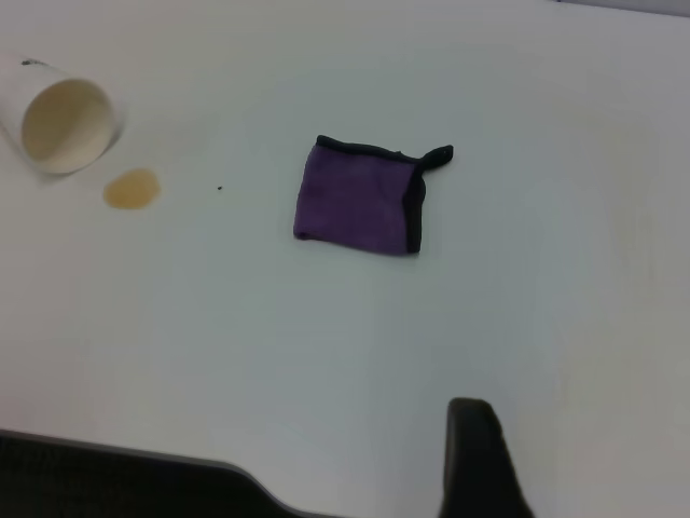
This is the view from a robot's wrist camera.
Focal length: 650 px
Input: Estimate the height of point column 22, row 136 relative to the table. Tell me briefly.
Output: It's 4 cm up.
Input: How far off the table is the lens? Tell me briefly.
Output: It's 47 cm up.
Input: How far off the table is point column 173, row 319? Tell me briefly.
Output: Its height is 0 cm.
